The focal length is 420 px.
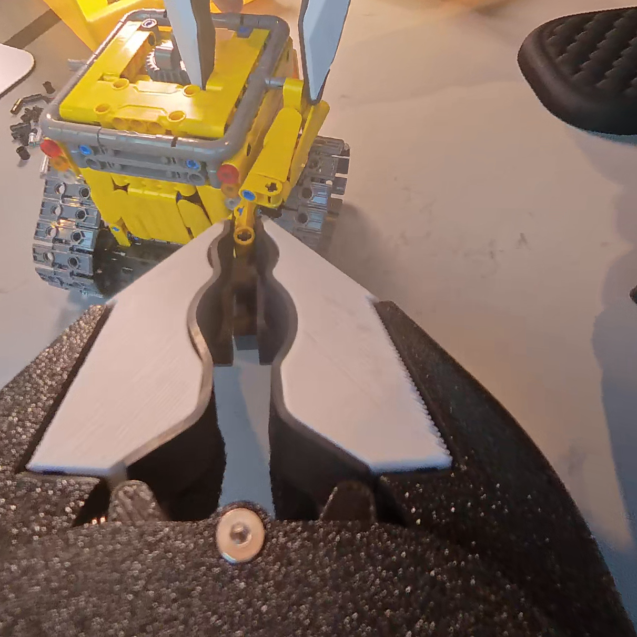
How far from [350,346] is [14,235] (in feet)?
0.93

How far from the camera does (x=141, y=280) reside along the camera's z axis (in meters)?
0.10

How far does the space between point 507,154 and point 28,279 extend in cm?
33.0

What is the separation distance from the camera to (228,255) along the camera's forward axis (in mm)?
119

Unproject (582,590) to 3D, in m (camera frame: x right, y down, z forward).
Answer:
(0.030, 0.032, 0.061)

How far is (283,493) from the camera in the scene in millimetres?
204

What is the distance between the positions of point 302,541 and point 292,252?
0.07 meters

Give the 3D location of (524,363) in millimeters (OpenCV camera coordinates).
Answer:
(100, 19, 238)

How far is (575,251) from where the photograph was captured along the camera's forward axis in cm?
26.9

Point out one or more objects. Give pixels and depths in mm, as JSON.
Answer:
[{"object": "thin yellow link", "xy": [243, 233], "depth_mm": 138}]

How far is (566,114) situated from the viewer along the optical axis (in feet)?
1.03

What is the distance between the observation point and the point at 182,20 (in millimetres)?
143

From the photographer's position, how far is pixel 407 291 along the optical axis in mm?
253

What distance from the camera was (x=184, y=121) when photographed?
0.479ft
